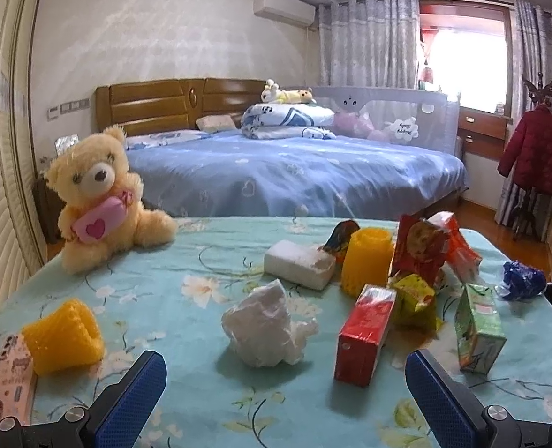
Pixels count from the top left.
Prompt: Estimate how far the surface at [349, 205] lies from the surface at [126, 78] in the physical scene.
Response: The distance is about 208.7 centimetres.

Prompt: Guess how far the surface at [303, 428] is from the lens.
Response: It's about 18.0 centimetres away.

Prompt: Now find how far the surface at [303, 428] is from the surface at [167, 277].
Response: That's roughly 28.1 centimetres.

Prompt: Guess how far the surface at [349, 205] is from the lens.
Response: It's about 68.3 centimetres away.

